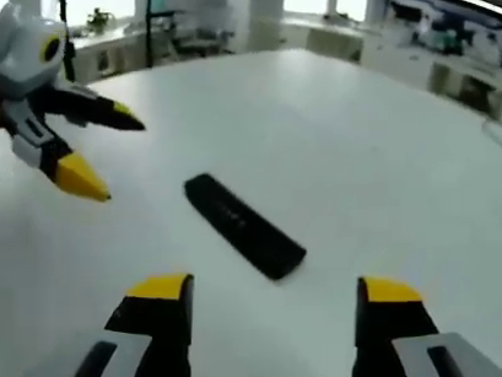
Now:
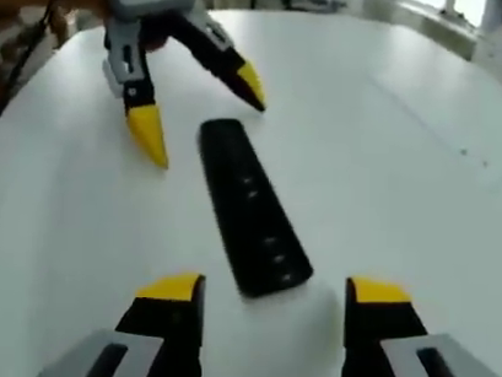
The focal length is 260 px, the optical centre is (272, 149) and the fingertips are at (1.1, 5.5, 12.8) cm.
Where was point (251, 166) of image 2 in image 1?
[233, 204]
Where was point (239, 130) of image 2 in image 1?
[212, 181]
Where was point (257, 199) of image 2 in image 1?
[246, 225]
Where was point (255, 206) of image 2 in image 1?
[249, 228]
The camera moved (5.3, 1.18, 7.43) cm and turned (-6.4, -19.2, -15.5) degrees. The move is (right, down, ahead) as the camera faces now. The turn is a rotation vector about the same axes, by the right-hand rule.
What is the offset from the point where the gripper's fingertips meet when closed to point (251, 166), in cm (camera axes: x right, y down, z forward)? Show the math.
Same point in image 1: (233, 204)
Lens distortion: small
Corrected for the turn = (233, 204) rotated by (6.4, 19.2, 15.5) degrees = (311, 174)
Disparity in x = 311 - 251 = 60 px
Pixels from centre = 311 - 272 = 39 px
Depth = (focal length * move right - pixels from centre * move ahead) / disparity = (260 * 5.3 - 39 * 7.43) / 60 = (1378 - 289.77) / 60 = 1088.23 / 60 = 18.1 cm
Right of the camera = (x - centre x) * depth / focal length = (251 - 272) * 18.1 / 260 = -1.5 cm
Down from the camera = (y - centre y) * depth / focal length = (166 - 149) * 18.1 / 260 = 1.2 cm
Offset = (right, down, depth) - fingertips = (-1.5, 1.2, 18.1) - (1.1, 5.5, 12.8) = (-2.6, -4.3, 5.3) cm
Would closing now pinch that exact spot? no
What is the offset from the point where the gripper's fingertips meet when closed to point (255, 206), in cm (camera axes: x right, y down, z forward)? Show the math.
Same point in image 1: (249, 228)
Lens distortion: small
Corrected for the turn = (249, 228) rotated by (6.4, 19.2, 15.5) degrees = (319, 201)
Disparity in x = 319 - 255 = 64 px
Pixels from centre = 319 - 272 = 47 px
Depth = (focal length * move right - pixels from centre * move ahead) / disparity = (260 * 5.3 - 47 * 7.43) / 64 = (1378 - 349.21) / 64 = 1028.79 / 64 = 16.1 cm
Right of the camera = (x - centre x) * depth / focal length = (255 - 272) * 16.1 / 260 = -1.1 cm
Down from the camera = (y - centre y) * depth / focal length = (206 - 149) * 16.1 / 260 = 3.5 cm
Offset = (right, down, depth) - fingertips = (-1.1, 3.5, 16.1) - (1.1, 5.5, 12.8) = (-2.2, -2.0, 3.3) cm
Would closing now pinch that exact spot? no
